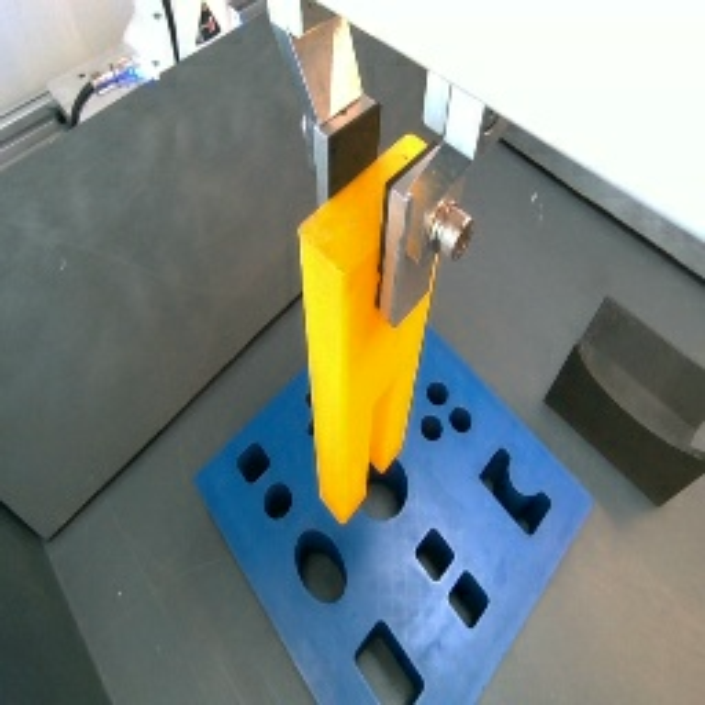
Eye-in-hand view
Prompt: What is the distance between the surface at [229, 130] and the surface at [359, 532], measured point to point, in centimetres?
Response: 29

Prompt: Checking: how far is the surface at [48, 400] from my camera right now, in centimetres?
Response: 34

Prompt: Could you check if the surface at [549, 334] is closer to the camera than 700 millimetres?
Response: Yes

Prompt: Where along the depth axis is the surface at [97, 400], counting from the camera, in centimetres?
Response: 37

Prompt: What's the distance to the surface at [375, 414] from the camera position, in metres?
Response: 0.22

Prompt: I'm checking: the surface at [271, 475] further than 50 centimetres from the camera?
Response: No

